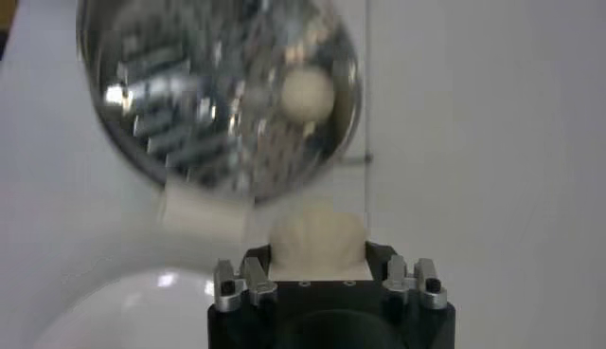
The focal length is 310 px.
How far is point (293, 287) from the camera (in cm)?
16.2
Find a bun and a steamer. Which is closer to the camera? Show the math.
Bun: pixel (317, 242), depth ≈ 22.7 cm
Steamer: pixel (213, 96), depth ≈ 37.9 cm
Comparison: 22.7 < 37.9
Closer: bun
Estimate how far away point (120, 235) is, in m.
0.438
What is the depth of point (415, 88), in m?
0.652
